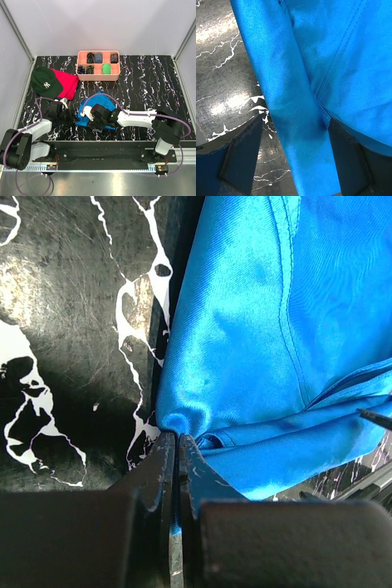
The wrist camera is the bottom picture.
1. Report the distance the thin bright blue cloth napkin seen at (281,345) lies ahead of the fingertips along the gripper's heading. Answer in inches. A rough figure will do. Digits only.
2
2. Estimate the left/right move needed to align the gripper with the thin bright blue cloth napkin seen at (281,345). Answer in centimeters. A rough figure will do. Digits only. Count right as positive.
6
